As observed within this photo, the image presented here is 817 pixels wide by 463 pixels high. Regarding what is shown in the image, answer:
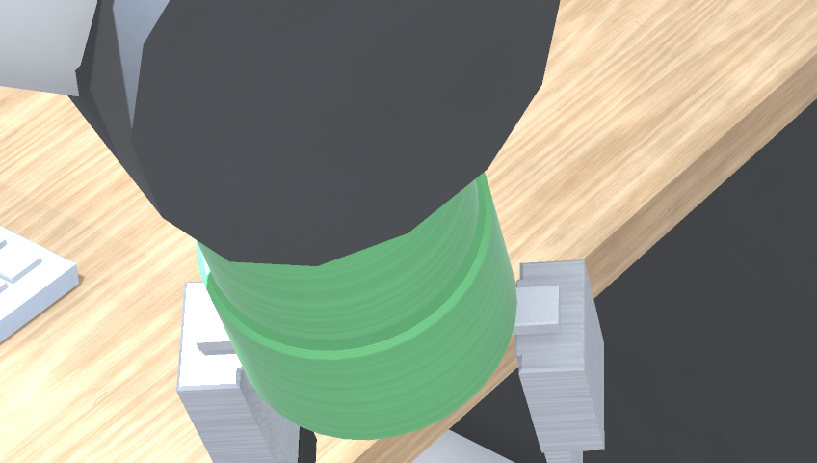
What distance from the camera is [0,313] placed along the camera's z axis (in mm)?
1130

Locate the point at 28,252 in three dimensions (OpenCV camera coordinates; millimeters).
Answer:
(-148, 8, 1154)

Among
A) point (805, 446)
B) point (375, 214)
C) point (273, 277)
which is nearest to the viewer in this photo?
point (375, 214)

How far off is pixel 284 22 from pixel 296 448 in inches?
11.50

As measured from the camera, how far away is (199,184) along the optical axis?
24.35 inches

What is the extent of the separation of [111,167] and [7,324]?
0.113m

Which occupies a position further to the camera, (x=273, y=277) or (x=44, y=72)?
(x=273, y=277)

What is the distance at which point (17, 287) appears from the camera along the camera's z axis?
3.745 feet

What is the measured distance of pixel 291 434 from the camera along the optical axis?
872 mm

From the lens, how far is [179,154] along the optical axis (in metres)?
0.611

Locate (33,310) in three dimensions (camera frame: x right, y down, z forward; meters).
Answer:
(-0.145, 0.030, 1.144)

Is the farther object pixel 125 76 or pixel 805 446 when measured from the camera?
pixel 805 446

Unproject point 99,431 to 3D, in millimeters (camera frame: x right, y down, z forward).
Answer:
(-114, 74, 1096)

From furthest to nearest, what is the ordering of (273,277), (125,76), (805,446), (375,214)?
1. (805,446)
2. (273,277)
3. (375,214)
4. (125,76)

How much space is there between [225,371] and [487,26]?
208 mm

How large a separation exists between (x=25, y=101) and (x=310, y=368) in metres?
0.534

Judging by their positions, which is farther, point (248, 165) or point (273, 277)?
point (273, 277)

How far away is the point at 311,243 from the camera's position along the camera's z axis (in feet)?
2.110

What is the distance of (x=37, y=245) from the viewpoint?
1162 mm

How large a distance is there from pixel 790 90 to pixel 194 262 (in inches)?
10.90

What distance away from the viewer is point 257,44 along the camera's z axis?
605 mm

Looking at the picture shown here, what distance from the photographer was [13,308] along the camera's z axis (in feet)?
3.721

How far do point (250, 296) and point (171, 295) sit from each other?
42.5cm
